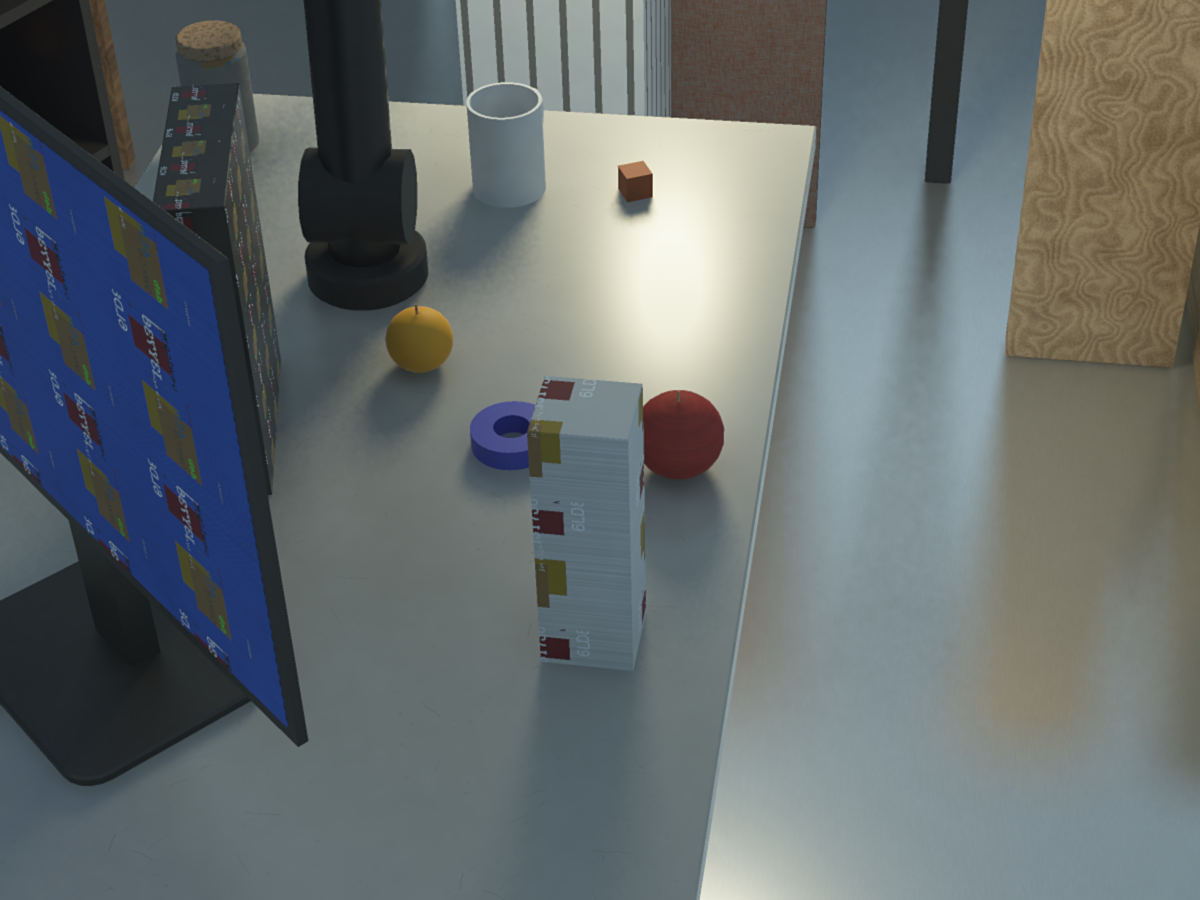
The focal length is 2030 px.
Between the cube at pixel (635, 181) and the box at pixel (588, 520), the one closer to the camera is the box.
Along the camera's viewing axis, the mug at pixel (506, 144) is 2.00 m out.
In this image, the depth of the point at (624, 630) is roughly 1.50 m.
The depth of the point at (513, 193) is 2.03 m.
